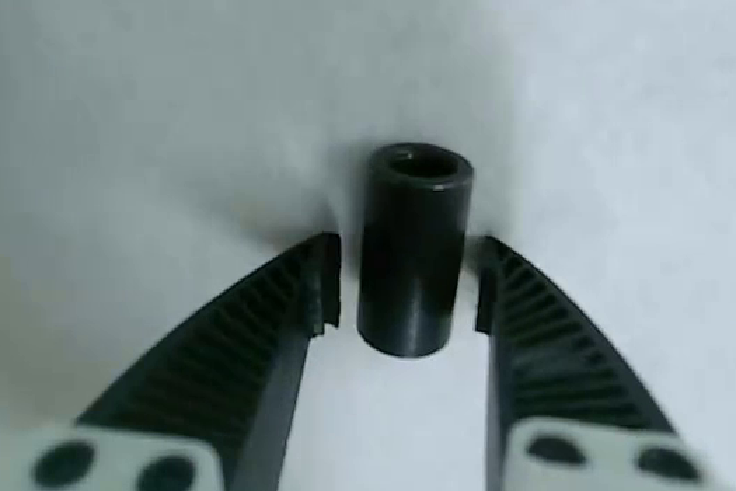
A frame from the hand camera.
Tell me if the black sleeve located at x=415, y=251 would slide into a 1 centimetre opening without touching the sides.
No.
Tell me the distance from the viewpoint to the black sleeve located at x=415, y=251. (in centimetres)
Approx. 12.2 centimetres.
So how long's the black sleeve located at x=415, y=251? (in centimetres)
Approx. 4.4 centimetres.
